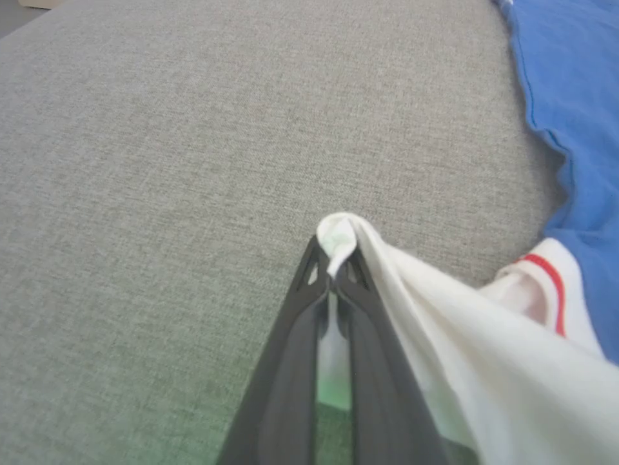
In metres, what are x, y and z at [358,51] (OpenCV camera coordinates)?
(0.029, -0.107, 0.179)

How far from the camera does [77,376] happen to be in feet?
0.352

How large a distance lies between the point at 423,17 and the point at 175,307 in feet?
0.750

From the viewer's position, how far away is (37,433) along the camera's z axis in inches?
3.96

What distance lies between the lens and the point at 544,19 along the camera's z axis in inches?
7.34

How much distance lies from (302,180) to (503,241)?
83 millimetres

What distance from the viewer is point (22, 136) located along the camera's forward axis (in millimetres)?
160

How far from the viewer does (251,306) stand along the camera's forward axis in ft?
0.369

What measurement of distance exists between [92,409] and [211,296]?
5.1 cm

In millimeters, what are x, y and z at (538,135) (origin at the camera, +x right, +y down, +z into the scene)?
(103, -44, 134)

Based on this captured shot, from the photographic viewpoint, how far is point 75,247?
5.00 inches

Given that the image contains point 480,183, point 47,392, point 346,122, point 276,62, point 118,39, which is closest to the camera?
point 47,392

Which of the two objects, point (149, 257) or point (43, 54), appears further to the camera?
point (43, 54)

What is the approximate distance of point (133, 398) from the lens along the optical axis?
10.3cm

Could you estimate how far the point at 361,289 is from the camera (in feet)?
0.267

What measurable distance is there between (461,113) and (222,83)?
0.412 ft

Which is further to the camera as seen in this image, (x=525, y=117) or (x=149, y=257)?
(x=525, y=117)
